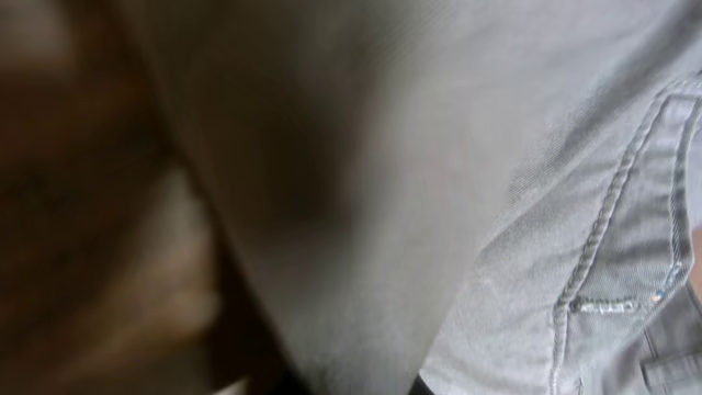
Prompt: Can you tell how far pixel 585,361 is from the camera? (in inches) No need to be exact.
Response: 10 inches.

